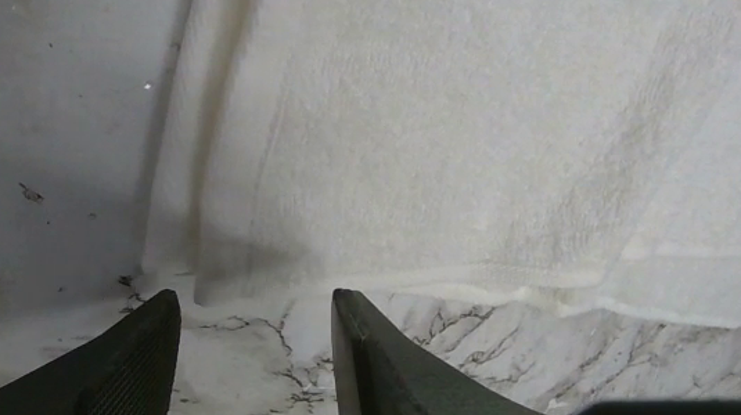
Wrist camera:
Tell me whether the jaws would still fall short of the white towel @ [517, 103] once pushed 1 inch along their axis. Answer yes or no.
yes
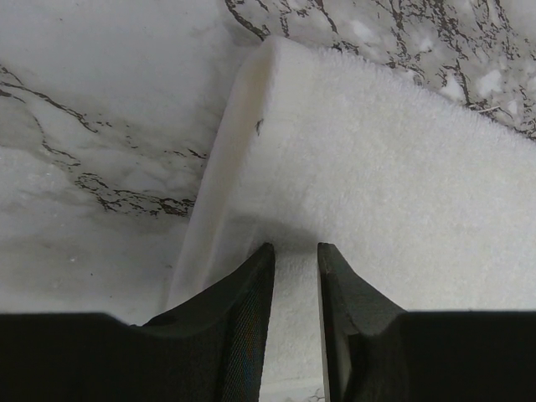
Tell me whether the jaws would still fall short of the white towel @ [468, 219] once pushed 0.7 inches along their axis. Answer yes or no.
yes
